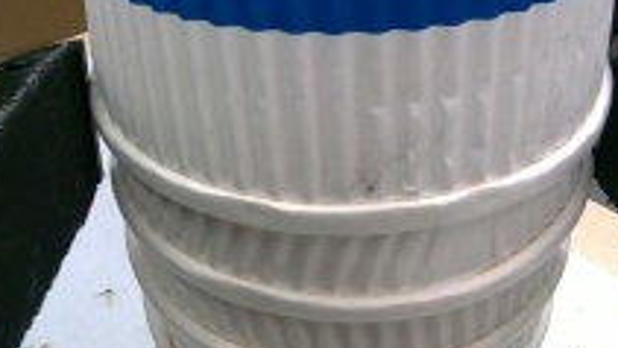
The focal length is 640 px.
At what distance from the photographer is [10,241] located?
7.6 centimetres

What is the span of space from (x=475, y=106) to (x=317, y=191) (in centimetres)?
1.7

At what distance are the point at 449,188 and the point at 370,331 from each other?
0.069 feet

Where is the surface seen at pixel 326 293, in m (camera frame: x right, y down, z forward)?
(0.002, 0.013, 0.073)

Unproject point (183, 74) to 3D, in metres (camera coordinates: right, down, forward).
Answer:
(-0.012, -0.010, 0.061)

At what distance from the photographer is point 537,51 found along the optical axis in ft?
0.201

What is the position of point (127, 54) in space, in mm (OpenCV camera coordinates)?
(-19, -12, 64)

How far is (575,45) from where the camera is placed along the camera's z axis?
0.214 ft

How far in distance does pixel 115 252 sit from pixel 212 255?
393 mm

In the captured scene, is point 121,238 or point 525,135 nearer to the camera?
point 525,135

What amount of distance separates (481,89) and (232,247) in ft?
0.104

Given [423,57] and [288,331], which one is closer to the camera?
[423,57]

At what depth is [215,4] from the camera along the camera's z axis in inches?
2.16

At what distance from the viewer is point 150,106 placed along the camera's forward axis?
65mm

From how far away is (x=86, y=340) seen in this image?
0.391m

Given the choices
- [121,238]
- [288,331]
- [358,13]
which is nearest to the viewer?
[358,13]

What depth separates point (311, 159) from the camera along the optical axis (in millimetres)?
62

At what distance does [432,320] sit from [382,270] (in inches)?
0.44

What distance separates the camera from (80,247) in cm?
45.1

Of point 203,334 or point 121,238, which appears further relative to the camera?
point 121,238

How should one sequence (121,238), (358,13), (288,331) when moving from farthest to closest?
(121,238)
(288,331)
(358,13)

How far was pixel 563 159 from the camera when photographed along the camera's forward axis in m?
0.071

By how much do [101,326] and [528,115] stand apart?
37.9 centimetres
